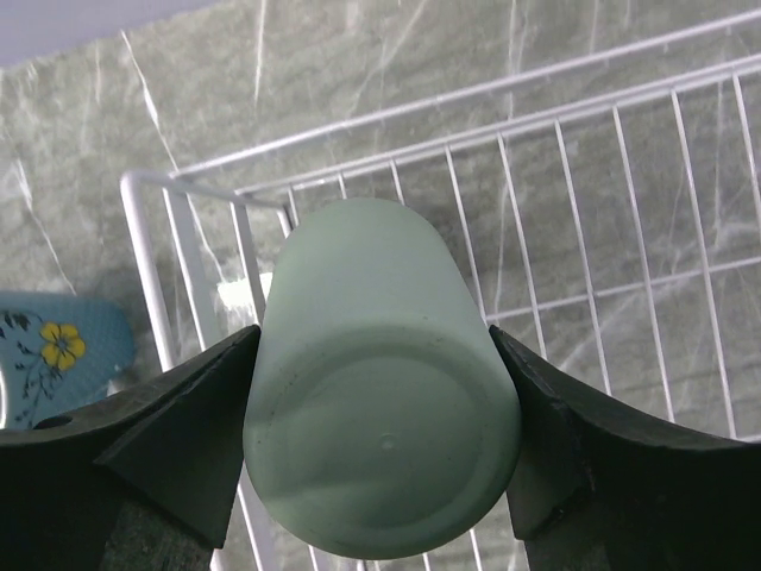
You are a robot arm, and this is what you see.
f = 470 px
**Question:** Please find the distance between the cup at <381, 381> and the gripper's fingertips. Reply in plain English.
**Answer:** Straight-line range from the fingertips to the cup at <381, 381>: 52 millimetres.

